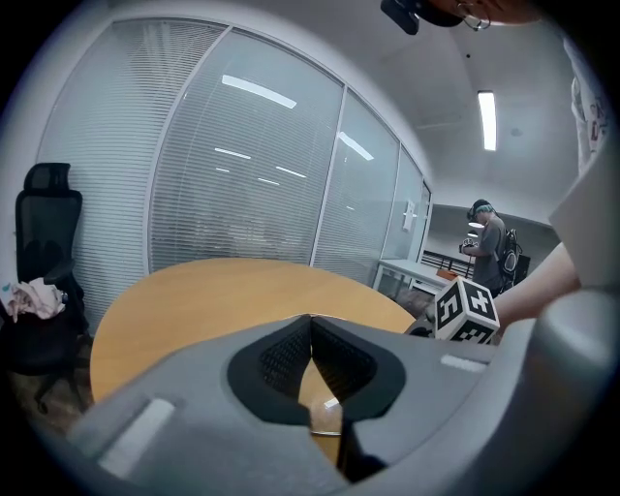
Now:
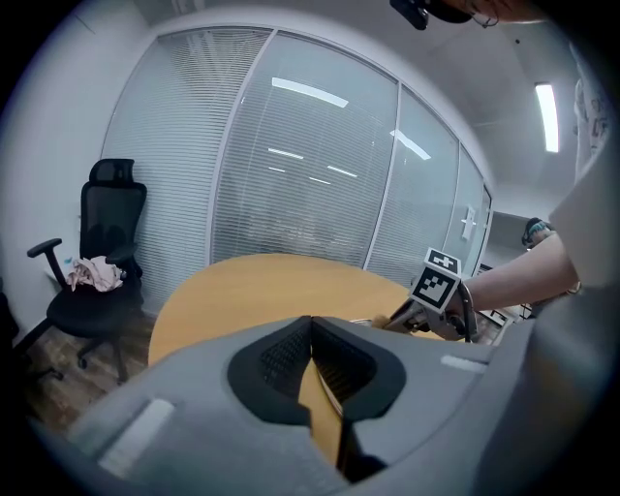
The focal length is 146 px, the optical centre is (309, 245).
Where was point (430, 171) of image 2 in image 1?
[372, 170]
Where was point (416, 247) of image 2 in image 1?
[359, 240]
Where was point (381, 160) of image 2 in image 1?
[324, 160]
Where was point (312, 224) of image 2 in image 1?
[256, 225]
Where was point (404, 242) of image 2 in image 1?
[350, 237]
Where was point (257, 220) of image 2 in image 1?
[199, 224]
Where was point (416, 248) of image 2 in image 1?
[359, 241]
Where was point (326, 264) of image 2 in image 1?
[273, 265]
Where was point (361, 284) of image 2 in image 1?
[307, 280]
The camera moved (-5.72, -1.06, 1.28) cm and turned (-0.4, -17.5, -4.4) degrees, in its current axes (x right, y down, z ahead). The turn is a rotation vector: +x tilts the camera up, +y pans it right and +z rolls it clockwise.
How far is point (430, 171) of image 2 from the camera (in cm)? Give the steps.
Match in image 1: (372, 170)
Lens distortion: too large to triangulate
Depth ≈ 103.0 cm
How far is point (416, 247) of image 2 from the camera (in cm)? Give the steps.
Match in image 1: (359, 240)
Lens distortion: too large to triangulate
Depth ≈ 119.0 cm
